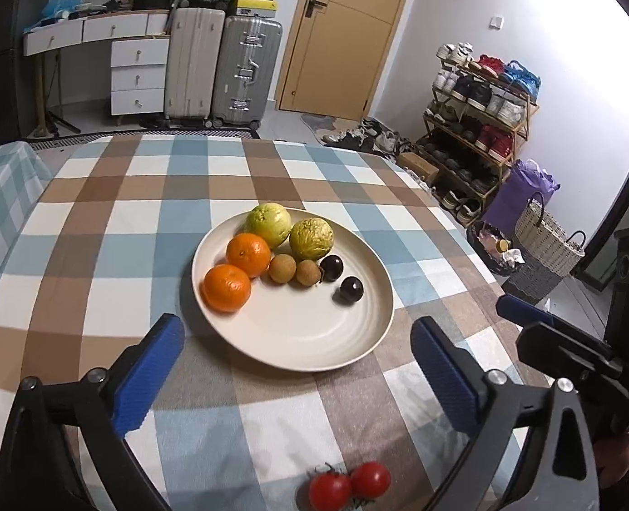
Input: depth of the cream plate at (295,338)
(Unit: m)
Output: 0.275 meters
Input: The spot at (262,460) or the spot at (328,307), which one's closer?
Output: the spot at (262,460)
Input: Quick one: how much further out is the spot at (161,245) than the spot at (456,369) in m?
Output: 0.230 meters
Input: nearer the camera? the spot at (158,118) or the spot at (489,110)
Output: the spot at (489,110)
Input: Of the shoe rack at (477,106) and the spot at (304,87), which has the smaller depth?
Output: the shoe rack at (477,106)
Input: Distance between the spot at (161,245) and the shoe rack at (477,106) please
(Unit: m)
Output: 1.887 meters
